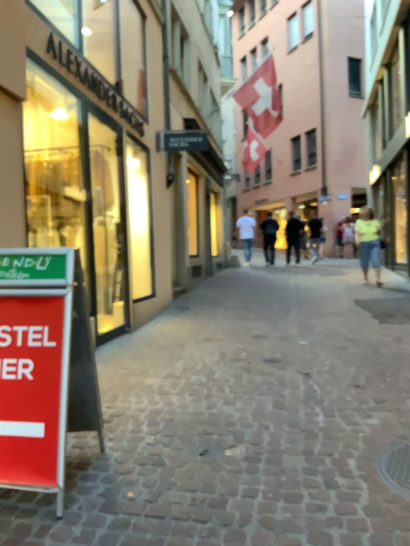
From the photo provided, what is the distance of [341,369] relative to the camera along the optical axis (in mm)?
3959

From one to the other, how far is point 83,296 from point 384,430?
1.92 metres

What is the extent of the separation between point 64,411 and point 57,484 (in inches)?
13.9

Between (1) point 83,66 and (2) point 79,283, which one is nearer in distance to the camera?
(2) point 79,283

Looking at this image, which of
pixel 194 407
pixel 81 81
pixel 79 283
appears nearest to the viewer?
pixel 79 283

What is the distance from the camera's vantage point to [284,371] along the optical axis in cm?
396

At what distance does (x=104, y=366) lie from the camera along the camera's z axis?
4.14 metres

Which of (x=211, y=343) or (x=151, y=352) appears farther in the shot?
(x=211, y=343)

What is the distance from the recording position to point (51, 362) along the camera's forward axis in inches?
83.0

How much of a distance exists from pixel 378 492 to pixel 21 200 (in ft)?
9.15

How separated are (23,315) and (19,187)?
137 cm

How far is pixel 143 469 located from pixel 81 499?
0.36m

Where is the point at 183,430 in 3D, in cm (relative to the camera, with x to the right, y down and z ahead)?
(-13, 100, 284)

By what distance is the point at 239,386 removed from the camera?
361 centimetres

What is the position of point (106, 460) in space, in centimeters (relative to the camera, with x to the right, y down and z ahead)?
(-52, 104, 249)

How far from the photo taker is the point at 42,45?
372 centimetres

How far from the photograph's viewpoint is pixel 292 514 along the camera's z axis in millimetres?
2014

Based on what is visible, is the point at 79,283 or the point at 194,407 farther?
the point at 194,407

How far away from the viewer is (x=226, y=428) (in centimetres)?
287

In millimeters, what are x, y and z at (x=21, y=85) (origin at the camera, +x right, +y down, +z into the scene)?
(-1240, -1234, 3154)

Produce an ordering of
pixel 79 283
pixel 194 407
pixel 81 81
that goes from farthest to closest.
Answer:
pixel 81 81 > pixel 194 407 > pixel 79 283

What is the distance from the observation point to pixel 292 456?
2.51 m

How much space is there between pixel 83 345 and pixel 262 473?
1.12 meters
